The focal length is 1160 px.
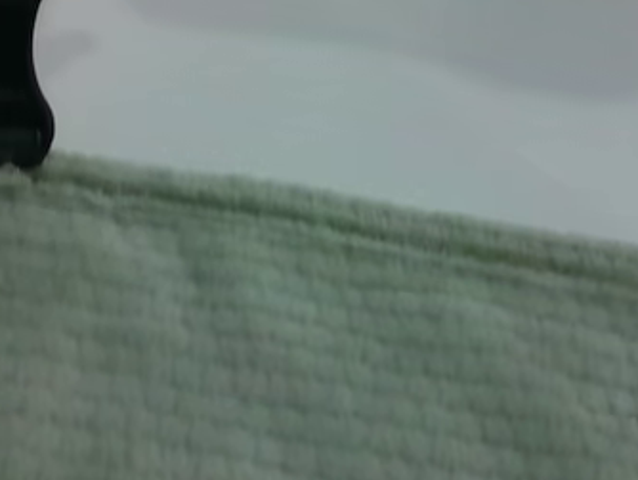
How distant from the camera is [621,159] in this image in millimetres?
389

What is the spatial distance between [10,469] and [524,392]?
0.438 feet

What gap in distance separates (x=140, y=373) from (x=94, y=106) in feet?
0.35

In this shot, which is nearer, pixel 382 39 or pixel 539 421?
pixel 539 421

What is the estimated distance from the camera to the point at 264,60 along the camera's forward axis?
1.288ft

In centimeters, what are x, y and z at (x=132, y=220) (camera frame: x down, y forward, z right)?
(-0.5, 33.0, -5.3)

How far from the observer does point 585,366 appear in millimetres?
319

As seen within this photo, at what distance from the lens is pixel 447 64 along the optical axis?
406 millimetres

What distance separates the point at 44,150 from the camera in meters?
0.26

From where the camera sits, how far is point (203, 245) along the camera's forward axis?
328mm

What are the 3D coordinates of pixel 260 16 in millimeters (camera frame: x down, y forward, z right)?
(-78, 408, -20)

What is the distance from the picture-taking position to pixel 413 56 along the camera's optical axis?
0.41 metres

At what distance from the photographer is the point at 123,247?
0.32 m

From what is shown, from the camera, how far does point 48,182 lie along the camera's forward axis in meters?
0.33

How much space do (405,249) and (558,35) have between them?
0.13 meters

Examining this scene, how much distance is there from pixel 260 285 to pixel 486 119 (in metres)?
0.11

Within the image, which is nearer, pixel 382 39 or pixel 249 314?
pixel 249 314

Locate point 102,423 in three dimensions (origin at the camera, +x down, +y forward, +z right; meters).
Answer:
(0.046, 0.285, -0.054)

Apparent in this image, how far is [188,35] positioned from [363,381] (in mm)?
150

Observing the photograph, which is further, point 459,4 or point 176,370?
point 459,4

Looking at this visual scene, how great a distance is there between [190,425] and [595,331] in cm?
11.7
